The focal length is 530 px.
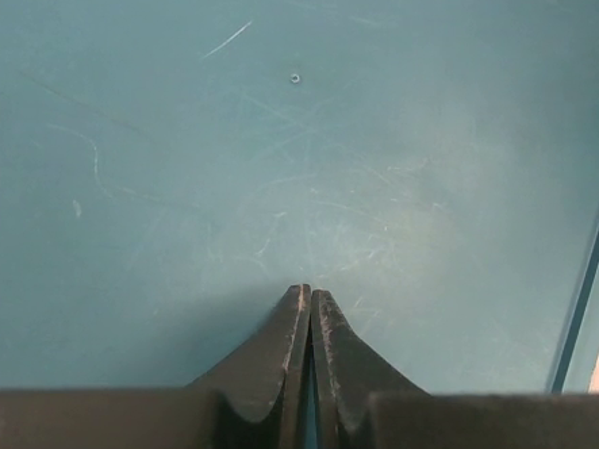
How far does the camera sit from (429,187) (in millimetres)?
159

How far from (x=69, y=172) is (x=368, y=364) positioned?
108mm

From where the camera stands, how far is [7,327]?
144 millimetres

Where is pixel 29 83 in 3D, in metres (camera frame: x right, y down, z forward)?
(-0.080, -0.042, 0.159)

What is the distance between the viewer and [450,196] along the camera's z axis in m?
0.16

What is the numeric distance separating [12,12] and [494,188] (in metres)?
0.15

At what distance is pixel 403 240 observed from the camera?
0.15 meters

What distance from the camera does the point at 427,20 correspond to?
0.17m

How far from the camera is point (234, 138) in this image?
159mm

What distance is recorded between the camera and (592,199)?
0.523 ft

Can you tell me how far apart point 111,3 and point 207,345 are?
0.354 ft

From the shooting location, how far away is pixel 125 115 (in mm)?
158

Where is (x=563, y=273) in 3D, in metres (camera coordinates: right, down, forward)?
(0.079, 0.015, 0.155)

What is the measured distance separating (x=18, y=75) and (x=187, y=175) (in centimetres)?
5.9

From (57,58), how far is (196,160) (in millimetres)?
52

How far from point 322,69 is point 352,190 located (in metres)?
0.04

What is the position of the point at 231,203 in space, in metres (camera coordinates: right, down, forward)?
(-0.019, -0.006, 0.155)

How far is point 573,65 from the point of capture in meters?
0.17
